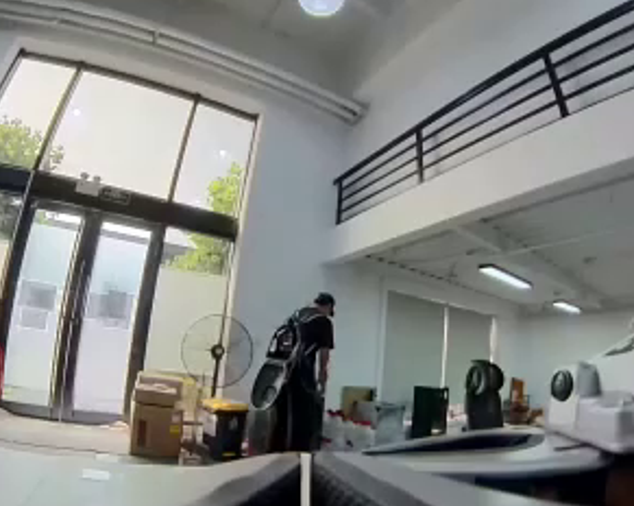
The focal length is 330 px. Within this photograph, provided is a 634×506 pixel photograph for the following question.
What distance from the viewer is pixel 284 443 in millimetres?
2762

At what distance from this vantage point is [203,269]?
12.820 feet

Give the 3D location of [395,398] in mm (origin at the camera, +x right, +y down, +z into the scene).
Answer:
(1212, 2177, 4594)

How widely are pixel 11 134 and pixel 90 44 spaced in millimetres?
1516

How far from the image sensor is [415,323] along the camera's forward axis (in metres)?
5.108

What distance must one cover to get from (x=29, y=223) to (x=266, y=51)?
3.873 m

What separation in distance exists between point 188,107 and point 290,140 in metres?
1.517

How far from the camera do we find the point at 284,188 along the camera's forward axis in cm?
440.2

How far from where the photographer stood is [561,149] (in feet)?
6.554

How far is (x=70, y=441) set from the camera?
2.226m

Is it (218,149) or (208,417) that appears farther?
(218,149)

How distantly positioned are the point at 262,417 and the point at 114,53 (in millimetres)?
4825

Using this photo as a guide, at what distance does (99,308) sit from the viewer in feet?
10.451

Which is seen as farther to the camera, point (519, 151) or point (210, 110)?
point (210, 110)

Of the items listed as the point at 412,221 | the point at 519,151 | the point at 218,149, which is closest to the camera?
the point at 519,151

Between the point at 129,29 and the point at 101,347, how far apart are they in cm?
389.9

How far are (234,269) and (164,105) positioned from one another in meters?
2.505

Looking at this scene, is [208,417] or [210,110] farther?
[210,110]

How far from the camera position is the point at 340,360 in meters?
4.242

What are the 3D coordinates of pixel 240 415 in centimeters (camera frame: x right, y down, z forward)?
(-72.0, 153.2, 280.5)

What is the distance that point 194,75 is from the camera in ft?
13.354

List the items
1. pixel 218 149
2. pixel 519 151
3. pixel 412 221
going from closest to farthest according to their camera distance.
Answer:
pixel 519 151 → pixel 412 221 → pixel 218 149

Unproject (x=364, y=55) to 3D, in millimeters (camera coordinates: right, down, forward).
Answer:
(728, -2970, 4604)
